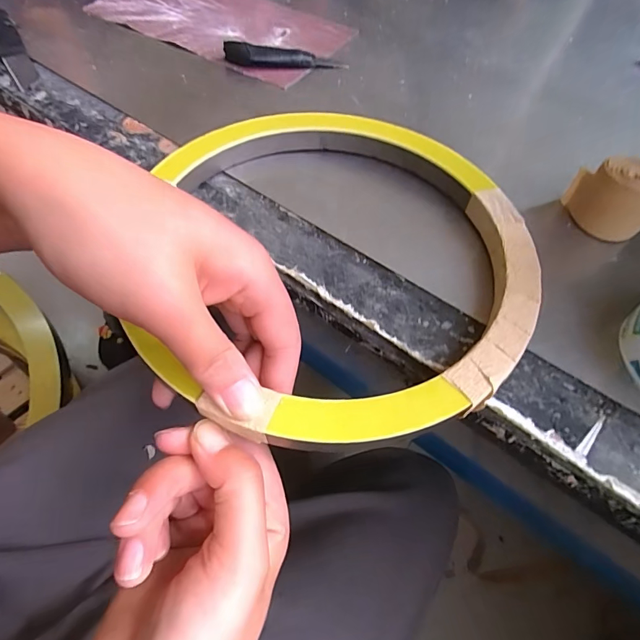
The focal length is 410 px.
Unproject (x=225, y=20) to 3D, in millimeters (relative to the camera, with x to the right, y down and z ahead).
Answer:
(-90, -286, 395)

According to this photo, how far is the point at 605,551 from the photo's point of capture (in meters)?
0.34

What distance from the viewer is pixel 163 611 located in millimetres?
145

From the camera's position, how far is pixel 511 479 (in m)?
0.37

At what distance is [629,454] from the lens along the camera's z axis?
0.619 feet

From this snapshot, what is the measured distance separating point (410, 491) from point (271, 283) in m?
0.29

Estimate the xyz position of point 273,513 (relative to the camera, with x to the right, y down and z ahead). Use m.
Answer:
(-0.021, 0.088, 0.188)

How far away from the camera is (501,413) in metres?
0.20

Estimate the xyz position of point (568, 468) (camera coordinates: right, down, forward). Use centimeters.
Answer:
(11.2, 6.7, 18.6)

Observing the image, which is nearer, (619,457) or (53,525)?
(619,457)

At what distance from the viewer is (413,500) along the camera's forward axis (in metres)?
0.37

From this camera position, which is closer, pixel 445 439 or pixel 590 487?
pixel 590 487

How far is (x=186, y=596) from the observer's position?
0.476ft

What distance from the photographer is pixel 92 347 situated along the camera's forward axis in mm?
949

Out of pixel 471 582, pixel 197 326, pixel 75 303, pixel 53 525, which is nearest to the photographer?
pixel 197 326

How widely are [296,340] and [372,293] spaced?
6.3cm

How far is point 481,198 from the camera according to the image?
0.26 m

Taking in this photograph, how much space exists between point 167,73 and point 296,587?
1.383 feet

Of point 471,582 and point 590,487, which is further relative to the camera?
point 471,582

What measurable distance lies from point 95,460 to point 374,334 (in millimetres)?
296

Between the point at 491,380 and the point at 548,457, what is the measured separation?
0.05 metres

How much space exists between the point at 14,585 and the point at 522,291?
0.39m

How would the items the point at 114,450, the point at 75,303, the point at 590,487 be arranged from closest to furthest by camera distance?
the point at 590,487 → the point at 114,450 → the point at 75,303
